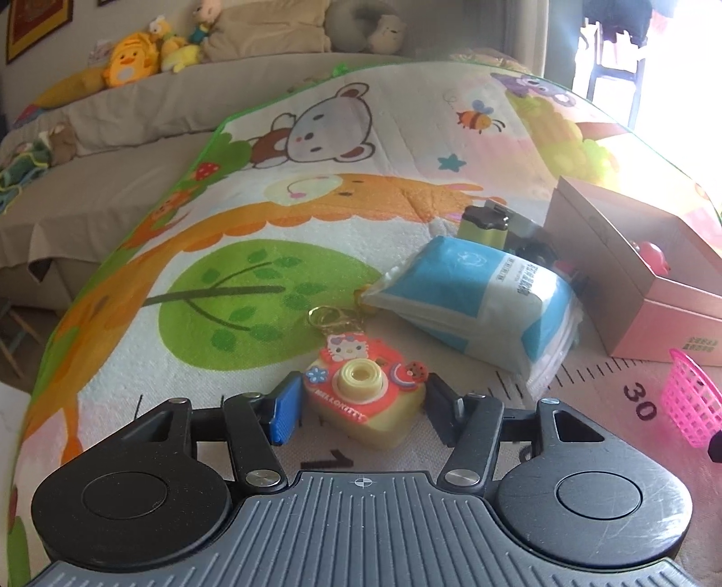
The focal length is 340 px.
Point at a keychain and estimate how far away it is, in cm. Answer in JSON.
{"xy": [359, 384], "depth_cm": 12.6}
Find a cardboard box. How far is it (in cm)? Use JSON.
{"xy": [643, 314], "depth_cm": 15.9}
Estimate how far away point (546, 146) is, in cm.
45.5
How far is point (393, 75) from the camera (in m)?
0.561
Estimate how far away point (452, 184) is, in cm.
44.5
